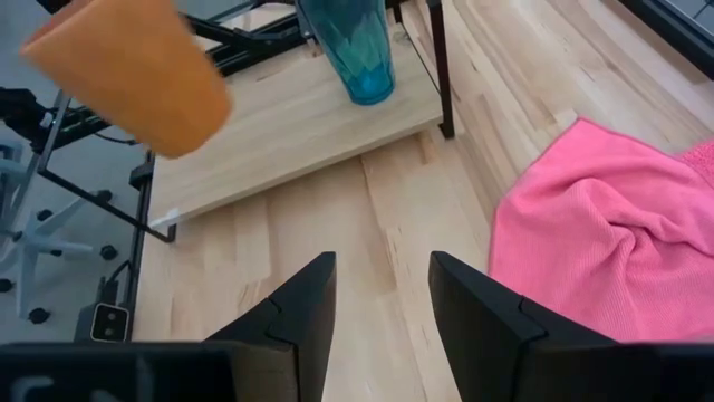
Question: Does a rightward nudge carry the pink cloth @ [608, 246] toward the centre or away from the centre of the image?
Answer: away from the centre

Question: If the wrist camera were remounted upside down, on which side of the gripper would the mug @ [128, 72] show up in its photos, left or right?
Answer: right

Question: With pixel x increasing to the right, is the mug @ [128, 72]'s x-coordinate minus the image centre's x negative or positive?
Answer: negative

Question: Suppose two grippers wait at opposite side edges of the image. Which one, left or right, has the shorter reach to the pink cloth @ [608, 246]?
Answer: right

